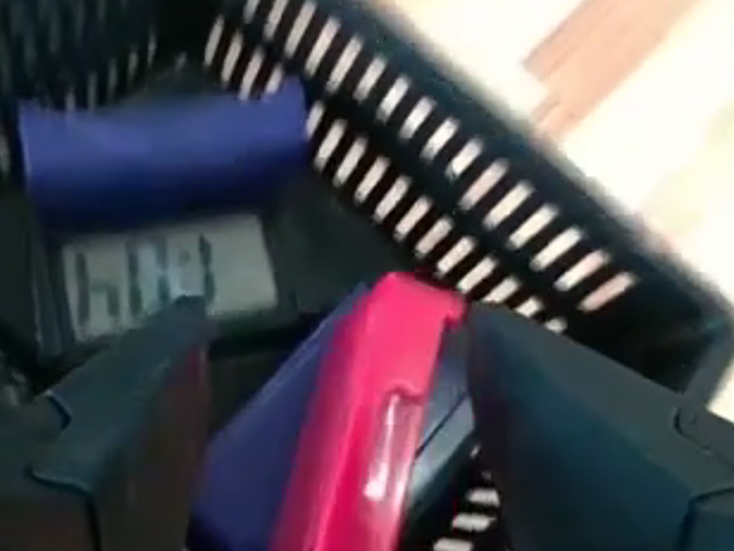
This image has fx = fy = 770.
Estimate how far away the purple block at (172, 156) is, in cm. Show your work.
Actual size ≈ 6.1 cm
Opposite edges: (26, 171), (305, 143)
Size in pixels = √((305 - 26)² + (171 - 143)²) = 280 px
Distance from the camera = focal length · actual size / size in pixels = 770 · 6.1 / 280 = 16.8 cm
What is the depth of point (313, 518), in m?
0.12
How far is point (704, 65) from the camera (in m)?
0.25
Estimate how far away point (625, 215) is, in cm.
15.7
